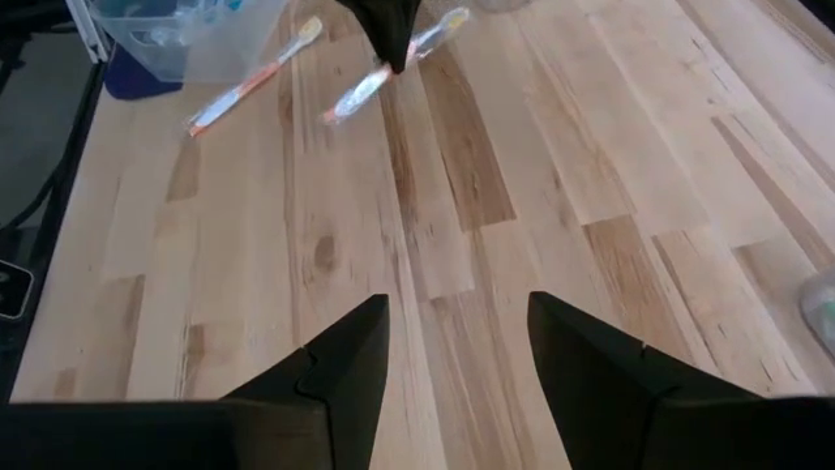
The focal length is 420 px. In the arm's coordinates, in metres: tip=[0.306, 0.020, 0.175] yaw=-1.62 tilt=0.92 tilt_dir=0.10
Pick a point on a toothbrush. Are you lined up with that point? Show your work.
Toothbrush: pixel (230, 98)
Where the gripper would land, going straight down: (500, 415)
Gap right in the image: about -0.247 m
Gap up in the image: about 0.304 m
Image right, in the arm's axes = (cos(yaw), sin(yaw)) = (cos(-1.62), sin(-1.62)) = (-0.049, -0.999)
Image up, in the arm's axes = (-sin(yaw), cos(yaw)) = (0.999, -0.049)
Move = gap right * image right + gap up * image up = -0.247 * (-0.049, -0.999) + 0.304 * (0.999, -0.049) = (0.316, 0.232) m
Target = tip + move = (0.306, 0.020) + (0.316, 0.232) = (0.622, 0.252) m
Distance to move = sqrt(0.316^2 + 0.232^2) = 0.392 m
Lined up (within 0.02 m)? 0.392 >= 0.02, so no
